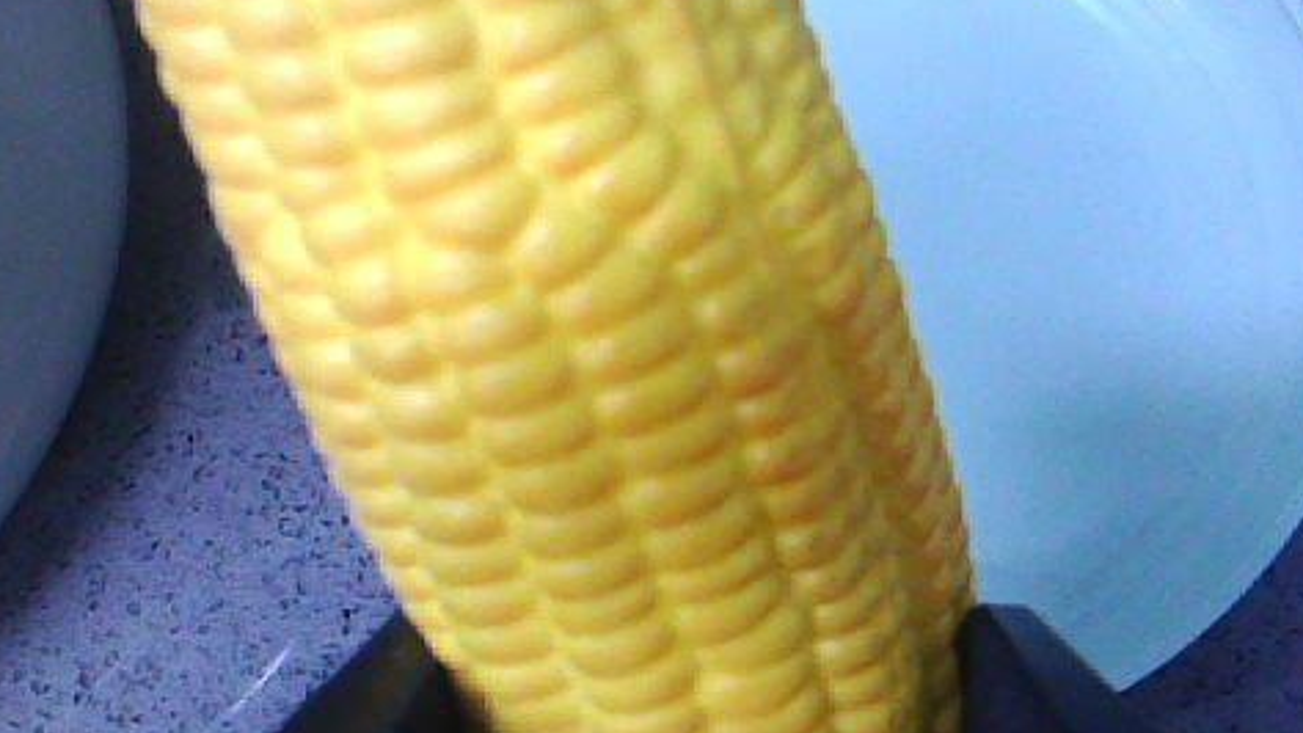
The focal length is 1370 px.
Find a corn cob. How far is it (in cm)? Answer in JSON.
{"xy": [469, 12], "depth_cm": 8.3}
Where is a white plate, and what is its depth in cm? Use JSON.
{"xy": [1095, 95], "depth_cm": 27.8}
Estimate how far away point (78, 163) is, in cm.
25.7
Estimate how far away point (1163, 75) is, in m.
0.271
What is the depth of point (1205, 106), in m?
0.266
